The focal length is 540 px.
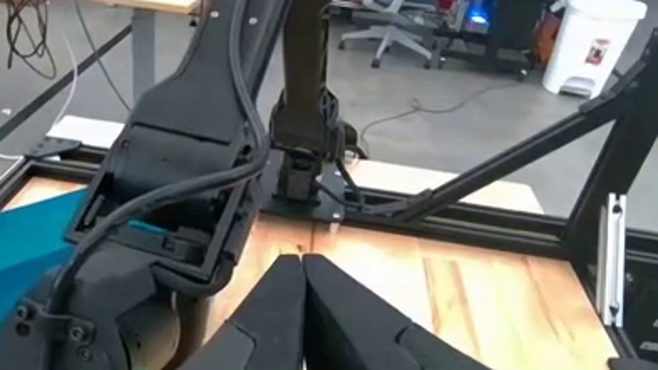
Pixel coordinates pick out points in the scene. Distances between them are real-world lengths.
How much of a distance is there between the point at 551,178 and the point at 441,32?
1820mm

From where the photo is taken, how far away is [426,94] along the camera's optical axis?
3.60 meters

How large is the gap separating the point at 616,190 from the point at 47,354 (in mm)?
667

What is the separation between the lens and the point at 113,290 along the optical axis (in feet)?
0.69

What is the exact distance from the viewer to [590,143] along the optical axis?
332.9 cm

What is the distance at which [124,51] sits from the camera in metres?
3.44

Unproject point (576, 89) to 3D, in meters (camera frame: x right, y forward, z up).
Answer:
(1.640, 3.886, 0.641)

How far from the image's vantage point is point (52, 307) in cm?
20.1

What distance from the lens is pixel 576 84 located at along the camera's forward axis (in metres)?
3.86

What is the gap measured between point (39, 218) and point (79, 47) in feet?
10.81

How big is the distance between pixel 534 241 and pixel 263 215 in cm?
35.5

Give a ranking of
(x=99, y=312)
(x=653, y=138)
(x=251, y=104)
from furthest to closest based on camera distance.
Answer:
(x=653, y=138) → (x=251, y=104) → (x=99, y=312)

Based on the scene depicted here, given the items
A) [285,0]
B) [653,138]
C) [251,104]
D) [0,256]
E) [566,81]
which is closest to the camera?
[251,104]

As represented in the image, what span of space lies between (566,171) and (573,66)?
1.16m

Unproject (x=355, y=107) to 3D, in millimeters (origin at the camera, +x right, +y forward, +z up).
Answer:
(144, 3264, 455)

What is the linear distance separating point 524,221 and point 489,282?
5.26 inches

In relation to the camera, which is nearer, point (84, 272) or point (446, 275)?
point (84, 272)

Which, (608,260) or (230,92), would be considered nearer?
(230,92)

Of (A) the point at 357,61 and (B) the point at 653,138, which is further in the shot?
(A) the point at 357,61

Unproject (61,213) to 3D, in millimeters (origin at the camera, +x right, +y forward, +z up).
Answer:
(-302, 574, -32)

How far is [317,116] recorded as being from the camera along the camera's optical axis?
62.4 cm

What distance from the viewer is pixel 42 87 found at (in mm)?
2907

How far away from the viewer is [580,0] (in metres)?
3.63
